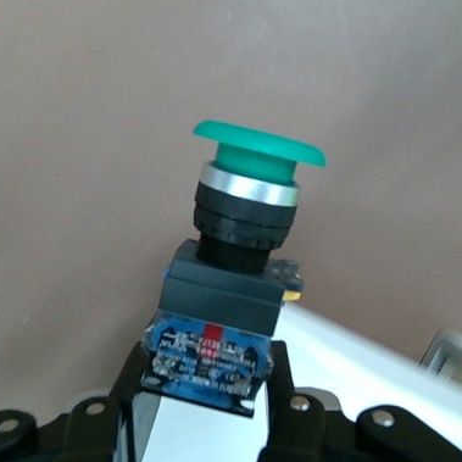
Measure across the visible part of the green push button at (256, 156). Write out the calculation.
Physical size ~ 1.2 cm
Edge pixels: (252, 176), (263, 131)
Size in the image = sqrt((263 - 252)**2 + (176 - 131)**2) = 46 px
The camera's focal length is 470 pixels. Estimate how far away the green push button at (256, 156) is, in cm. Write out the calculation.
Depth = focal length * physical size / size in the image = 470 * 1.2 / 46 = 12.3 cm
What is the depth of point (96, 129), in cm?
31.9
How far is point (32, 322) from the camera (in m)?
0.34
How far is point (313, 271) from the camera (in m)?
0.33
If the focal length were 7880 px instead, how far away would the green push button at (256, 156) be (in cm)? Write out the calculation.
Depth = focal length * physical size / size in the image = 7880 * 1.2 / 46 = 205.6 cm
